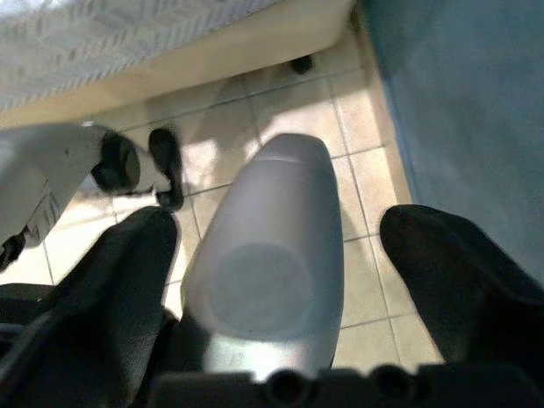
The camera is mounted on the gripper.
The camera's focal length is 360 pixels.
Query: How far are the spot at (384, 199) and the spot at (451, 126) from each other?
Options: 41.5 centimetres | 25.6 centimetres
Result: 25.6 centimetres
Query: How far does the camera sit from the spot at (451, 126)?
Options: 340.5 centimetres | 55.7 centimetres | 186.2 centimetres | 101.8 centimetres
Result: 55.7 centimetres
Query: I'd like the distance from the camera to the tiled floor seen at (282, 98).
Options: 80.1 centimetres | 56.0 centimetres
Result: 80.1 centimetres
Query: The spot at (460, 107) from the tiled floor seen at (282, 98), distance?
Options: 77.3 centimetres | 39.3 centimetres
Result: 39.3 centimetres
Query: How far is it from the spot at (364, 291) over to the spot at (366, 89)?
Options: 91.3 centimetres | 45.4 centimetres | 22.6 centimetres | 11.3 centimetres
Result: 45.4 centimetres
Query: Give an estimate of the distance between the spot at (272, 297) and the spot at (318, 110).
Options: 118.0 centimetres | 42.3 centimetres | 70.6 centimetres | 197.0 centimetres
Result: 70.6 centimetres
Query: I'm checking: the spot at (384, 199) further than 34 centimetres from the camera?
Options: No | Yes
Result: Yes
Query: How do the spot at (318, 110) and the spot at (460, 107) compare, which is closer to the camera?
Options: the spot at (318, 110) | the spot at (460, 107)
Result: the spot at (460, 107)
